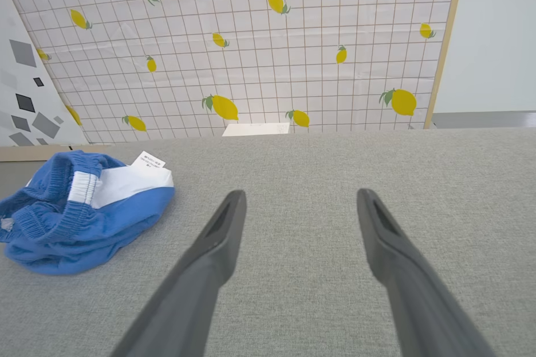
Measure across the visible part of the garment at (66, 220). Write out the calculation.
True span ≈ 13.7 cm
Endpoints: (18, 262), (132, 165)
Span in pixels = √((132 − 18)² + (262 − 165)²) = 150 px
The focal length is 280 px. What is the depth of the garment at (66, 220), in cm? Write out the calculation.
Depth = focal length × true span ÷ span in pixels = 280 × 13.7 ÷ 150 = 25.6 cm
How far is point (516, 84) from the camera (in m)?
1.002
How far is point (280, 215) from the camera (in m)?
0.292
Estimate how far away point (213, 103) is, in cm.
95.3
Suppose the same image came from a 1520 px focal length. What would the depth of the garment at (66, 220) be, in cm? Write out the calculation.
Depth = focal length × true span ÷ span in pixels = 1520 × 13.7 ÷ 150 = 138.8 cm
